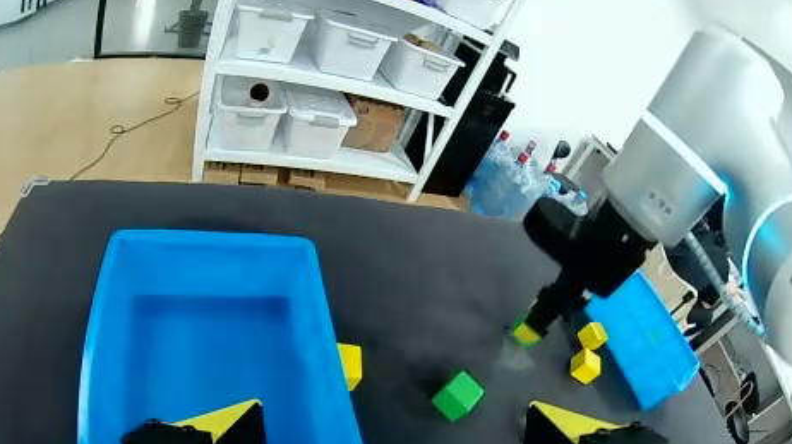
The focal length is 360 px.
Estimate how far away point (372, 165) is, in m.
1.728
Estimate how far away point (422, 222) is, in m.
0.508
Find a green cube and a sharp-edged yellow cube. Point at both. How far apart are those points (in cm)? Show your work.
Green cube: at (463, 391), depth ≈ 30.5 cm
Sharp-edged yellow cube: at (355, 366), depth ≈ 29.1 cm
Difference in the image plane ≈ 9.8 cm
Depth difference = 30.5 − 29.1 = 1.4 cm
Straight-line distance = √(difference in the image plane² + depth difference²) = √(9.8² + 1.4²) = 9.9 cm
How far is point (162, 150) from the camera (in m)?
1.400
